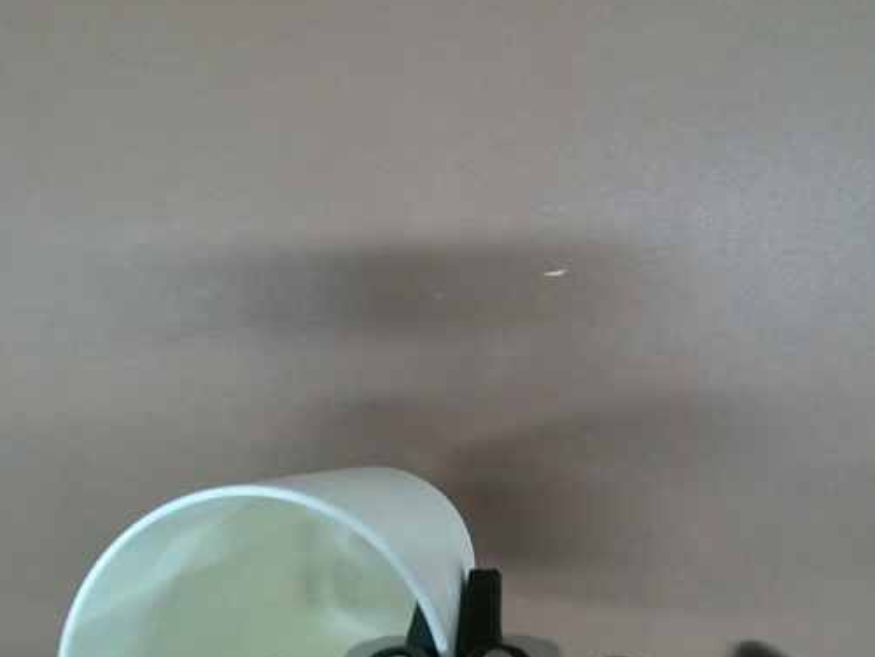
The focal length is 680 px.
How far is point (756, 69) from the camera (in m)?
0.205
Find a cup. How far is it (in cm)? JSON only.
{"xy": [240, 579], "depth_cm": 17.1}
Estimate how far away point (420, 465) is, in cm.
23.3
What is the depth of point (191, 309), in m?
0.238
